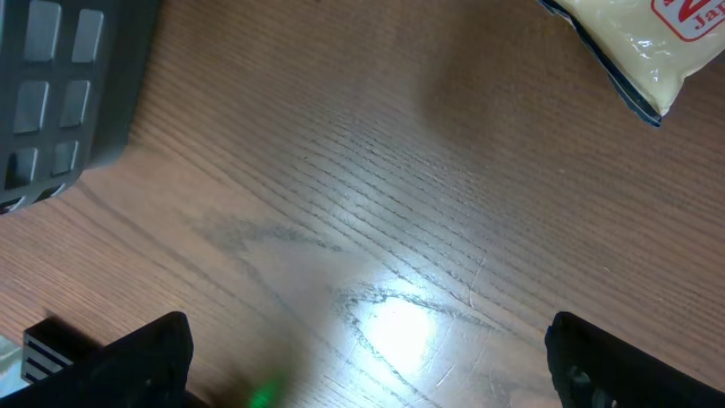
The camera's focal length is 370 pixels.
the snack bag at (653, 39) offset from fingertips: 4.1 inches to the right / 2.7 inches up / 2.8 inches forward.
